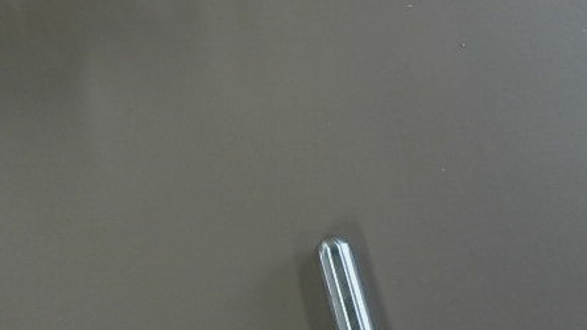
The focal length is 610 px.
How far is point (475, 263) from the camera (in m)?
0.414
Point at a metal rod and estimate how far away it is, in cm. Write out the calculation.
Pixel: (346, 295)
Edges: (335, 322), (369, 313)
Size in the image = √((369 - 335)² + (322 - 313)²) = 35 px
Real size ≈ 2.1 cm
Depth = focal length · real size / size in the image = 610 · 2.1 / 35 = 36.6 cm
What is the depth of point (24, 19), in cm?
42.6
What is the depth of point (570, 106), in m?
0.454
